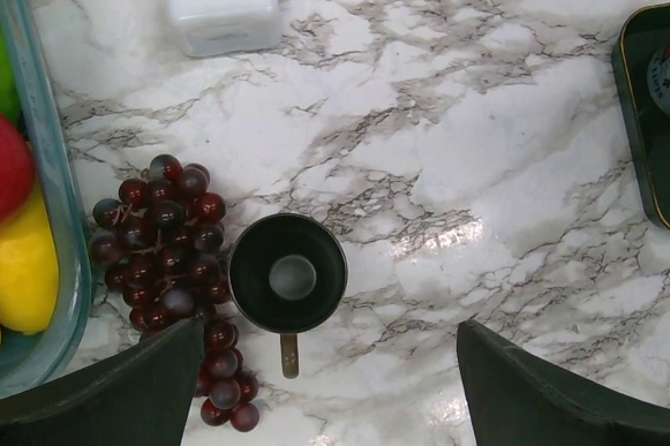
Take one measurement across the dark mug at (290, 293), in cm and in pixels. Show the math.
Real span: about 6.4 cm
Edges: (229, 258), (329, 315)
Span in pixels = sqrt((329 - 229)^2 + (315 - 258)^2) = 115 px
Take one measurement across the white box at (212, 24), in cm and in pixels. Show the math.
Real span: about 7.1 cm
Edges: (173, 24), (280, 24)
Span in pixels = 280 - 173 = 107 px
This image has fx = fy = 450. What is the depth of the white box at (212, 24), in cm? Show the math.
Distance = focal length * real span / span in pixels = 450 * 7.1 / 107 = 29.9 cm
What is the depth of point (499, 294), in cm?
35.2
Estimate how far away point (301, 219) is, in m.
0.26
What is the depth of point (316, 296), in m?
0.32
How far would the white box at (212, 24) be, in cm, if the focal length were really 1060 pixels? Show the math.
Distance = focal length * real span / span in pixels = 1060 * 7.1 / 107 = 70.3 cm
